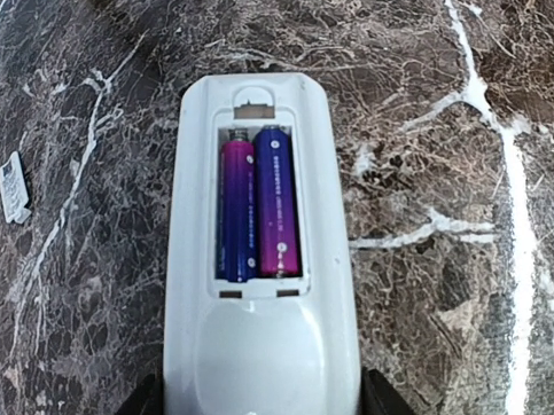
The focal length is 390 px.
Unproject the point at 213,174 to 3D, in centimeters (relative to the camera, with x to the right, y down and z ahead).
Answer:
(-1.8, -0.9, 10.8)

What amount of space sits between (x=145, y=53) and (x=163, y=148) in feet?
0.253

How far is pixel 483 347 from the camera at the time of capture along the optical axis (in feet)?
0.456

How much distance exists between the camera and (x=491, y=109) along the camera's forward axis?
6.51 inches

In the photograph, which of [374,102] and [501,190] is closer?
[501,190]

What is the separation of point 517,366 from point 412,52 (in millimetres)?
156

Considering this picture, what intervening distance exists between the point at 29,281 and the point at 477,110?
264 millimetres

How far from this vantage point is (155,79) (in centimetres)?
22.1

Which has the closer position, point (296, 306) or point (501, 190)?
point (296, 306)

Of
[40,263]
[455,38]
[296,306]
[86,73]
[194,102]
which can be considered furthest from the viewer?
[86,73]

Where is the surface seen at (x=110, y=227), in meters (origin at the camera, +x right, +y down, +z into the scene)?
(-0.089, 0.012, 0.199)

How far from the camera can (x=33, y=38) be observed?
0.280 meters

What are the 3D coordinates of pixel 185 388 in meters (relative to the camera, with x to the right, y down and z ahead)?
(-0.021, 0.043, 0.084)

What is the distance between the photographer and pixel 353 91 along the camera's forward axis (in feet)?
0.610

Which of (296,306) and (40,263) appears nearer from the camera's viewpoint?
(296,306)

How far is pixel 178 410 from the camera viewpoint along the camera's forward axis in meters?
0.082

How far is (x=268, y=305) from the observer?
91 millimetres

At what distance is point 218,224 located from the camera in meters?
0.103

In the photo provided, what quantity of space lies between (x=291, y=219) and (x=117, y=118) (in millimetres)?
164

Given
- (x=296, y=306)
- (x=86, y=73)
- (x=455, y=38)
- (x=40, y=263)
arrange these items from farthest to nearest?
(x=86, y=73) → (x=40, y=263) → (x=455, y=38) → (x=296, y=306)

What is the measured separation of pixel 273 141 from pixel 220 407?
73 millimetres

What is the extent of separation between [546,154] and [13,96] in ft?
1.193

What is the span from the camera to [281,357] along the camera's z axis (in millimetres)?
85
